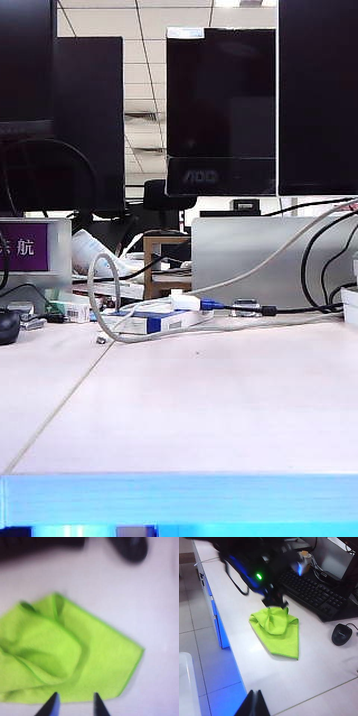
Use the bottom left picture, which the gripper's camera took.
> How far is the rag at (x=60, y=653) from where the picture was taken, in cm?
About 26.0 cm
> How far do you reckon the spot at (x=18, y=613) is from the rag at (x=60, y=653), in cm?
About 8.6 cm
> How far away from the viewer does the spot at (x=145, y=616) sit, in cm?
About 29.4 cm
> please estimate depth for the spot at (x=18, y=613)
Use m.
About 0.252 m
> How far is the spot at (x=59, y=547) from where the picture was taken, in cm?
About 32.6 cm
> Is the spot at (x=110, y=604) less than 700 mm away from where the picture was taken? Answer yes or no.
Yes
